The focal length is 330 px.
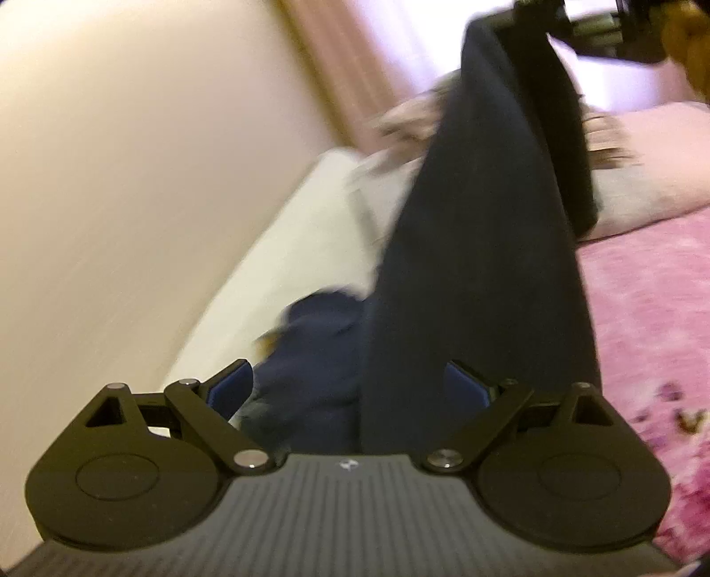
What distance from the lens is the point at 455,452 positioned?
0.219 feet

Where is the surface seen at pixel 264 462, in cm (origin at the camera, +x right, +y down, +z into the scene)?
(-1.8, 3.4, 6.3)

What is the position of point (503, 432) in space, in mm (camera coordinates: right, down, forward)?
(38, 34, 75)

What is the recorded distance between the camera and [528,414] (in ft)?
0.287

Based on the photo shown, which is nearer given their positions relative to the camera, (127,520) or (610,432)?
(127,520)

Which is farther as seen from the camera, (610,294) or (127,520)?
(610,294)

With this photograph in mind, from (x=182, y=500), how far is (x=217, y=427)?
2.9cm

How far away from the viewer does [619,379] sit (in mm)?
434

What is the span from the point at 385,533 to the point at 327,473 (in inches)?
0.74

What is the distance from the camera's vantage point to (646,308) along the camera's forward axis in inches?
19.88

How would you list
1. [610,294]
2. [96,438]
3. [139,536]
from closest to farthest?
[139,536] → [96,438] → [610,294]

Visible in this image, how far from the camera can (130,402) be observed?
0.260 ft

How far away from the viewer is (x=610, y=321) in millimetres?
532

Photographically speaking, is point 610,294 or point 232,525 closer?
point 232,525

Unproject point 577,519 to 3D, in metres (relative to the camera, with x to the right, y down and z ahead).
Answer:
(0.039, 0.038, 0.040)

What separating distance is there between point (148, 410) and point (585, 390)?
0.132m

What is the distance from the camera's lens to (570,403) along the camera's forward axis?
0.079 meters

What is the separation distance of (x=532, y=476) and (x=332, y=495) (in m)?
0.039

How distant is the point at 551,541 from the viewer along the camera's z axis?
3.7cm

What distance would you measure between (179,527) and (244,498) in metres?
0.014

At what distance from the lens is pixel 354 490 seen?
0.055 metres

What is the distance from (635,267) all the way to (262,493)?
876mm

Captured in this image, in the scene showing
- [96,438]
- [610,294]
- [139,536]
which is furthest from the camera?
[610,294]
